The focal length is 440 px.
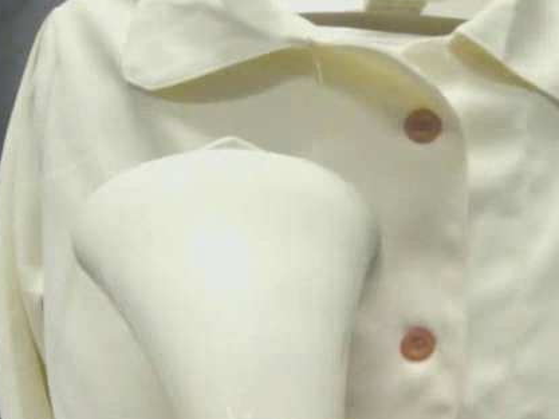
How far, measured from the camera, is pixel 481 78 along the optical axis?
0.543 feet

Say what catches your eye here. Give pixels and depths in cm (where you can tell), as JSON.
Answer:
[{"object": "white garment steamer", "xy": [243, 317]}, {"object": "cream shirt", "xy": [551, 263], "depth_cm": 16.5}]

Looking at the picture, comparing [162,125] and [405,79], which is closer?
[405,79]

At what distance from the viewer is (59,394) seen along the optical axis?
0.188 metres

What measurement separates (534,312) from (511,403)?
2.01 inches

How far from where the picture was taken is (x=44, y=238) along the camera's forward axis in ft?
0.635

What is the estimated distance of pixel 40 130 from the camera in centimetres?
19.7

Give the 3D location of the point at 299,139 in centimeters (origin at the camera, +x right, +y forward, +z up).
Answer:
(0.8, 17.8, 3.3)

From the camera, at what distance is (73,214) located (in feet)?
0.611

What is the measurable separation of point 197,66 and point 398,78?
0.081 m

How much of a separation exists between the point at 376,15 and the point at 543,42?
3.19 inches

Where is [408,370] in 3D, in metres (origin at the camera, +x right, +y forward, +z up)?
(0.055, 0.168, -0.077)

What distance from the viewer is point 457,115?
0.161 metres

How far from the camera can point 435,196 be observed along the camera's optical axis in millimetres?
169

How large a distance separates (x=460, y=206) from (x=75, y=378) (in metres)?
0.198

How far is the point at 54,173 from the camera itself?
190 millimetres

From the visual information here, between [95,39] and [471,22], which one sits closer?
[471,22]

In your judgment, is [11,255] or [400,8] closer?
[400,8]
